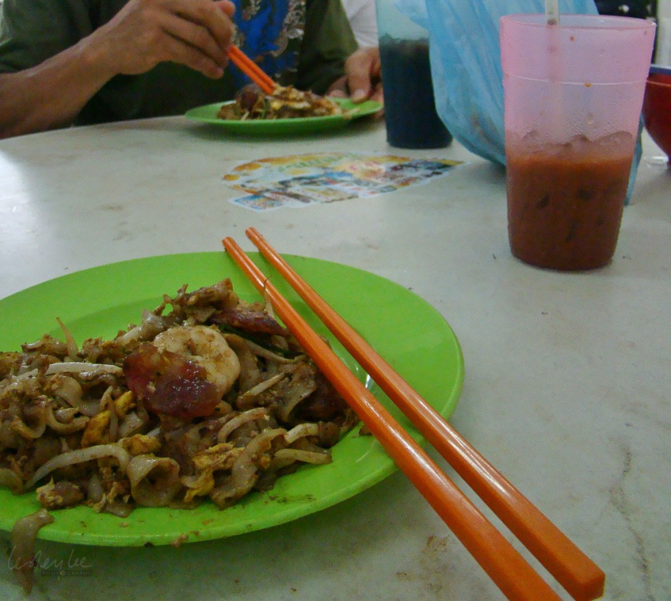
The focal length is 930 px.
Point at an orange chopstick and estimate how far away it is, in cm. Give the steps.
Location: (251, 69)
Opposite edges: (228, 47), (273, 90)
Span in pixels = sqrt((273 - 228)**2 + (90 - 47)**2) = 62 px
True span ~ 6.8 cm
Distance = focal length * true span / span in pixels = 930 * 6.8 / 62 = 102.0 cm
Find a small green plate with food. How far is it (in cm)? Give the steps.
Location: (285, 124)
Opposite edges: (189, 118), (382, 107)
Span in pixels = sqrt((382 - 189)**2 + (118 - 107)**2) = 193 px
True span ~ 19.9 cm
Distance = focal length * true span / span in pixels = 930 * 19.9 / 193 = 95.9 cm
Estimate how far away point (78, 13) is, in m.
1.12
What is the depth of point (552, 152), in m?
0.63
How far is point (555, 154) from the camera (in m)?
0.63
